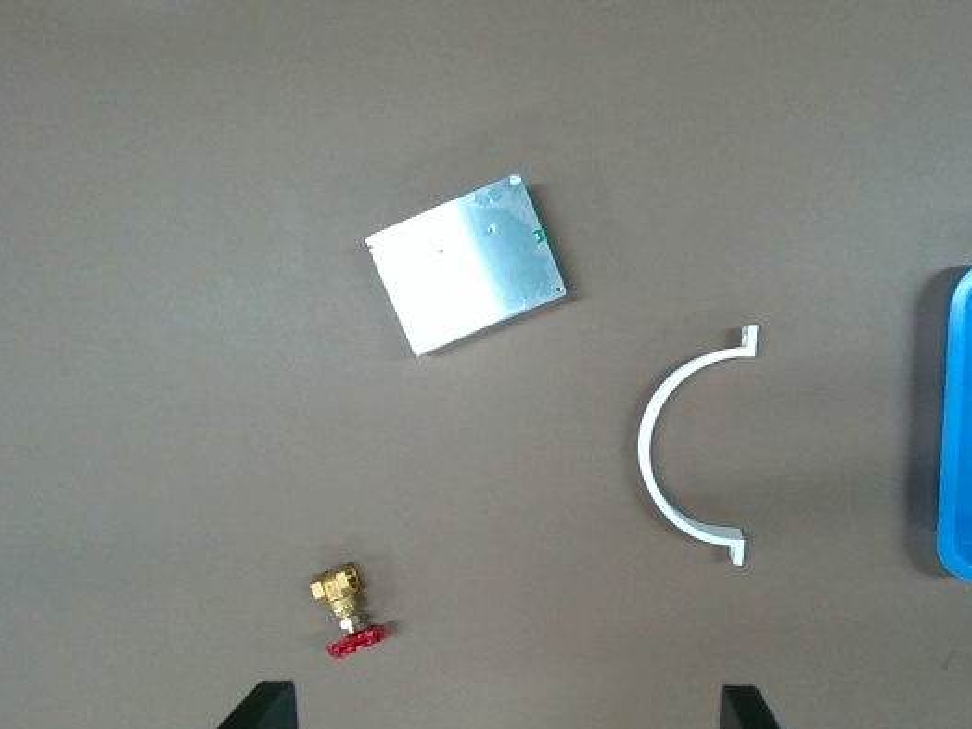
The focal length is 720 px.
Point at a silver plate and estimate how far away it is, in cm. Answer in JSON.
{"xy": [466, 264], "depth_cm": 55.8}
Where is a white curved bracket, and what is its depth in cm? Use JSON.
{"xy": [722, 537], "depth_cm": 60.6}
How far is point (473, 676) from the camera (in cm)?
65.5
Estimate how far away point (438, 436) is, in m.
0.620
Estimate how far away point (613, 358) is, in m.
0.605
